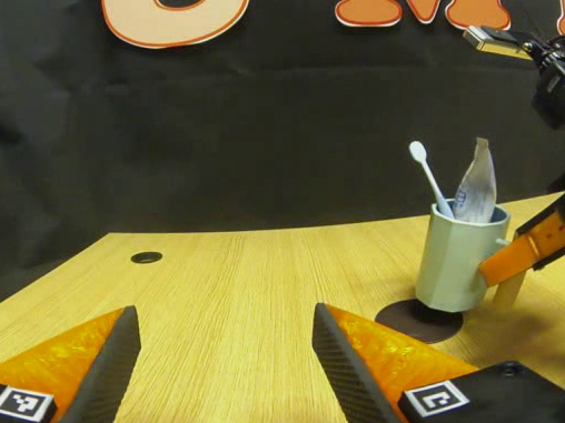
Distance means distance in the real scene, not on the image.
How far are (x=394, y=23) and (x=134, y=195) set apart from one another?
559mm

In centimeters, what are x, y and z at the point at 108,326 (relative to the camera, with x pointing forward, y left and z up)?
(11.6, 6.2, -5.2)

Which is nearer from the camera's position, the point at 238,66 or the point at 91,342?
the point at 91,342

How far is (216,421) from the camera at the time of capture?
0.231 meters

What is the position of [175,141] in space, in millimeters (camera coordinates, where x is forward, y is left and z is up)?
(550, 175, 129)

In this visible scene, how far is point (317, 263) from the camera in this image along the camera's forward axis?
1.676 feet

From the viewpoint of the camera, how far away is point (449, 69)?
0.527 metres

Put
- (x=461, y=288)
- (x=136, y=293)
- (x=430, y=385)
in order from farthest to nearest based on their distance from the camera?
(x=136, y=293) → (x=461, y=288) → (x=430, y=385)

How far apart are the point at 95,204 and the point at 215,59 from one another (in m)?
0.370

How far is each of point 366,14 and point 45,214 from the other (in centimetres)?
69.6

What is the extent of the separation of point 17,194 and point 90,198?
0.473 feet

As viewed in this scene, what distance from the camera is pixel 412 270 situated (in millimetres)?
457

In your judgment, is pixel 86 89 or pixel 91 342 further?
pixel 86 89

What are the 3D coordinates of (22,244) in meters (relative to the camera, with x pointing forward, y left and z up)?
(0.541, 0.481, -0.093)

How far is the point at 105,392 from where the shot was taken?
0.283 feet

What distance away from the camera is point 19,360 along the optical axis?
0.263 ft

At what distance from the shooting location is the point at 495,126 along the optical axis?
1.910 ft

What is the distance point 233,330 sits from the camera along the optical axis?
357 millimetres

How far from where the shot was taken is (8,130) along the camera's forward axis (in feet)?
1.523

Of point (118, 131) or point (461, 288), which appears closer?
point (461, 288)

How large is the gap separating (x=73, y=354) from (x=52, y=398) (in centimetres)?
2.9

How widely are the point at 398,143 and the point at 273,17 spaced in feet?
1.038

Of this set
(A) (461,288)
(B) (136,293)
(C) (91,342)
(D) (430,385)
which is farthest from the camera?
(B) (136,293)
